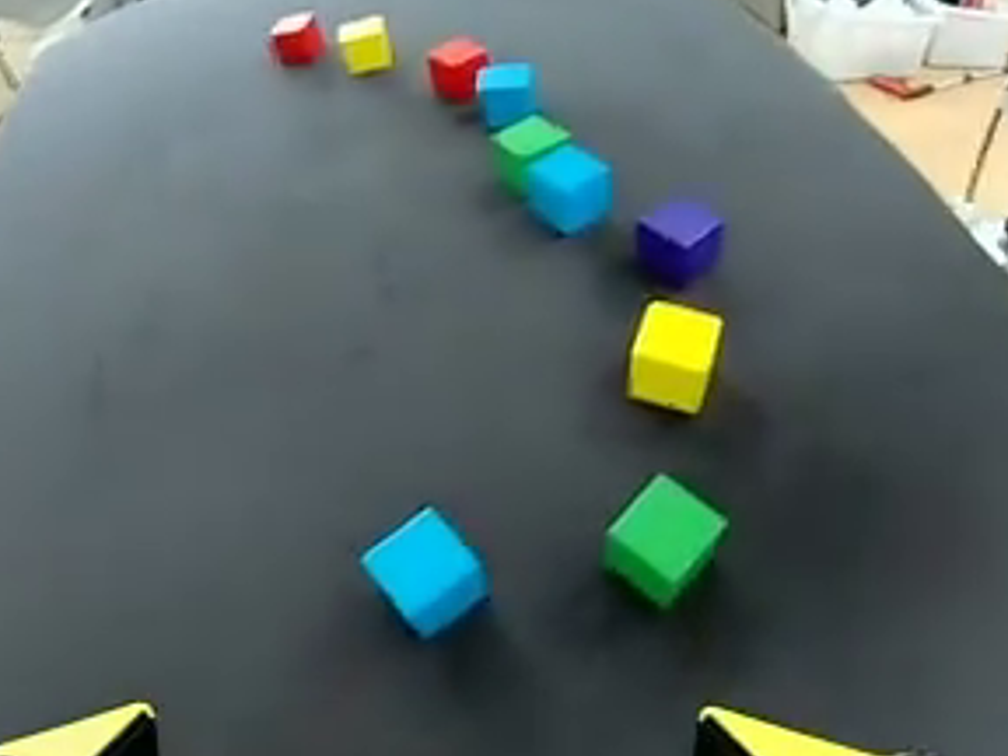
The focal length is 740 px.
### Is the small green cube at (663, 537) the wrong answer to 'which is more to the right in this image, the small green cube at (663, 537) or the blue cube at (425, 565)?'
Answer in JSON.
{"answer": "no"}

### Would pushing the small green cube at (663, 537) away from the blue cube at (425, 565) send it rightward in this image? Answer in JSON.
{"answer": "yes"}

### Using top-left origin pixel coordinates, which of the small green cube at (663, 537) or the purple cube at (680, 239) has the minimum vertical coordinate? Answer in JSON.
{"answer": "the purple cube"}

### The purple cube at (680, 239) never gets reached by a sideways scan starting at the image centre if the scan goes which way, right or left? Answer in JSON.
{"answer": "left"}

